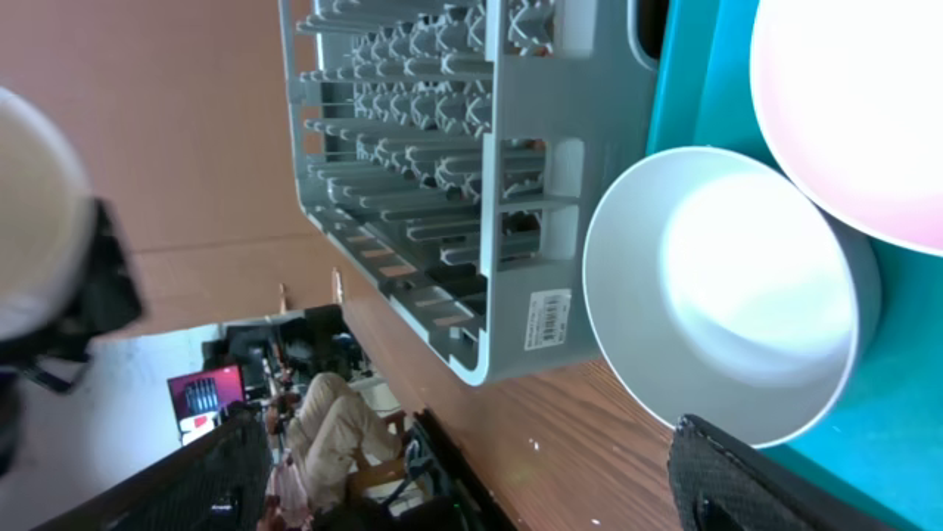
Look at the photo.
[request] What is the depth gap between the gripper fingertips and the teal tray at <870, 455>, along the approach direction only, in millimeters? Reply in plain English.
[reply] In the pointing direction, the distance still to close between the jaws and the teal tray at <870, 455> is 67mm.
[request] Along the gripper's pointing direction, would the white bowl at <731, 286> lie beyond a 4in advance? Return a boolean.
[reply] true
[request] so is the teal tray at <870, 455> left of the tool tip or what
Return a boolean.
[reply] false
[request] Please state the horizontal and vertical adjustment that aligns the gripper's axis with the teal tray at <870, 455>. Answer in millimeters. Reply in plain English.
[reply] Aligning the claw with the teal tray at <870, 455> in the gripper's frame takes 157mm right and 74mm down.
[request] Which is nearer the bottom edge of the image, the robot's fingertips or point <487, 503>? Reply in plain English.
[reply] Point <487, 503> is closer to the bottom edge than the robot's fingertips.
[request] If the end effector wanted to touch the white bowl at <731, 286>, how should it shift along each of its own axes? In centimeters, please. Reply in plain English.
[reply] In the end effector's frame, the offset from the fingertips to the white bowl at <731, 286> is 12.3cm right, 3.2cm down and 12.7cm forward.
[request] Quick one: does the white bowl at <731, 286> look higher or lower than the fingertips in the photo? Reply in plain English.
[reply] In the photo, the white bowl at <731, 286> appears higher than the fingertips.
